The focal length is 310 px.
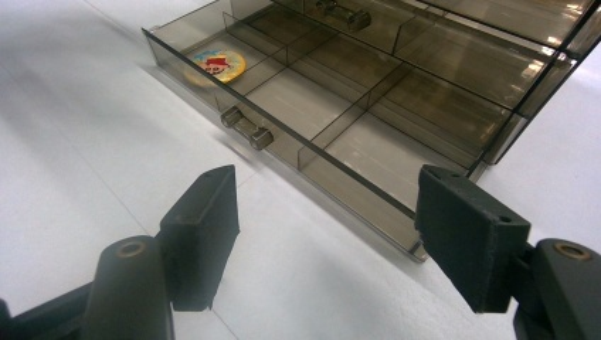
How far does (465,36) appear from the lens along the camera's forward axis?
15.1 cm

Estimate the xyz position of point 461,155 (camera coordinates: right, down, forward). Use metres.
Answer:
(0.097, -0.009, 0.185)

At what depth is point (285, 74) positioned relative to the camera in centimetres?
23.2

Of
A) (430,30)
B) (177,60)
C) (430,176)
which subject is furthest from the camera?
(177,60)

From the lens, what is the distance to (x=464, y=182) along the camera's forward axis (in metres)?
0.09

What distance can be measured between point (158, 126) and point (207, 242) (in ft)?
0.50

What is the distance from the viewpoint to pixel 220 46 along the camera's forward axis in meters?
0.25

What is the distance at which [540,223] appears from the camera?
0.525 ft

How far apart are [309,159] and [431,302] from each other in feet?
0.28

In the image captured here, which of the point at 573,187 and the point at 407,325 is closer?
the point at 407,325

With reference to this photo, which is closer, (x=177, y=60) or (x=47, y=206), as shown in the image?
(x=47, y=206)

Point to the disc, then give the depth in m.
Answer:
[218,63], 0.225 m

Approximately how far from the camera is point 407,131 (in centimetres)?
19.6

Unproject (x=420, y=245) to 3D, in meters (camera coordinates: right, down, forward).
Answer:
(0.058, 0.037, 0.147)

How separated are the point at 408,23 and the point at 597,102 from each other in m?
0.17

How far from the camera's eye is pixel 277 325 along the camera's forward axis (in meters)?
0.13

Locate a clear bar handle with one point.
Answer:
[245,128]

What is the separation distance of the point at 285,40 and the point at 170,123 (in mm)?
112

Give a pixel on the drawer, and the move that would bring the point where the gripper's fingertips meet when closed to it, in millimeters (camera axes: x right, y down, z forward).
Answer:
[305,99], offset (-5, -55, 103)

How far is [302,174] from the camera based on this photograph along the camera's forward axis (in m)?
0.18
